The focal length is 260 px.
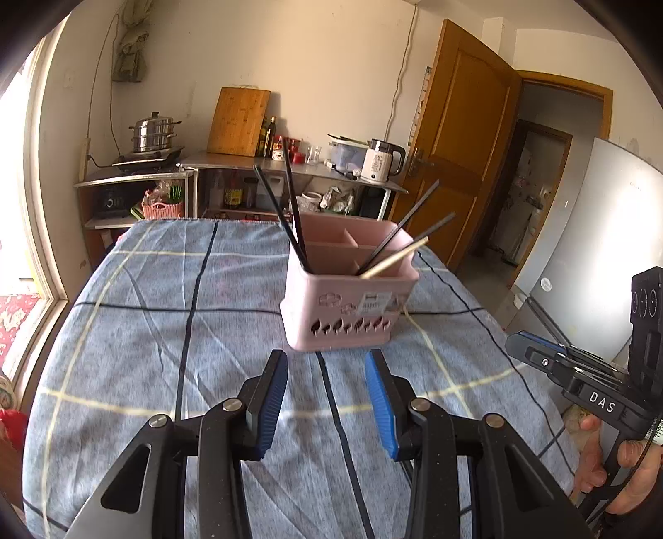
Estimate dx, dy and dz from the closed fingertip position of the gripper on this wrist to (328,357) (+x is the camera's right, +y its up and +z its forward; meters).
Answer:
(0.000, -0.048, 0.178)

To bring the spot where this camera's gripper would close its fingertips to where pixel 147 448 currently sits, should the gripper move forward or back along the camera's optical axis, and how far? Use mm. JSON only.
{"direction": "back", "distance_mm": 79}

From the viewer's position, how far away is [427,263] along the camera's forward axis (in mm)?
605

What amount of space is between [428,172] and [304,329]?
58.17 inches

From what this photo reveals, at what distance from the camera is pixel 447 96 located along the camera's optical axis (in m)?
1.067

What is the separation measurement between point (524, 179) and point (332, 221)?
3.871 meters

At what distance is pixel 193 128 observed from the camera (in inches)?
46.95

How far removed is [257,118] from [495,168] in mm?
1679

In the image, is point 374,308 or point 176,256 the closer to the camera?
point 374,308

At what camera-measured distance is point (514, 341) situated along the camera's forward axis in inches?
6.37

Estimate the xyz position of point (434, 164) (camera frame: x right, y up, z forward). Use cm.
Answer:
(65.7, 78.1, 134.5)

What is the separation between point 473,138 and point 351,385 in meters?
1.748

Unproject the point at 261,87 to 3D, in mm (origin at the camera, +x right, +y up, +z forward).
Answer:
(-409, 1241, 1155)

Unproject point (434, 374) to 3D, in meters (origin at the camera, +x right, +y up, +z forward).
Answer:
(0.146, -0.116, 0.316)

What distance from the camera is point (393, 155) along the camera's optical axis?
1.224 m

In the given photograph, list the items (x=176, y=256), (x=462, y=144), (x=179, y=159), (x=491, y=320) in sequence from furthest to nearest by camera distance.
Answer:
(x=462, y=144) > (x=179, y=159) > (x=491, y=320) > (x=176, y=256)

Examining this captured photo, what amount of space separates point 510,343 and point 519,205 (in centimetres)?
392.5

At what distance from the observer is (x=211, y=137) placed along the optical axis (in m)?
1.225

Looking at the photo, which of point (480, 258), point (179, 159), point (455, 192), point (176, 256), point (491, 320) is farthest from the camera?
point (480, 258)

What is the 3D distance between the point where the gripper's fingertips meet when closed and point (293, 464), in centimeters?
14.3

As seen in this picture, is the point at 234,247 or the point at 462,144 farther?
the point at 462,144

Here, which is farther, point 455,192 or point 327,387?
point 455,192

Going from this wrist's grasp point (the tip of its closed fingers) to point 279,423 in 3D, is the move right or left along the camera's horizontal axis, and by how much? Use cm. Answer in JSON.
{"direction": "left", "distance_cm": 4.8}

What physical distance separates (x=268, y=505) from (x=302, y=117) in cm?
174.3

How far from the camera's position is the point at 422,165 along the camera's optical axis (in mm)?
1337

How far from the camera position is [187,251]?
1.405 feet

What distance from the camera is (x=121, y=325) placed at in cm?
25.5
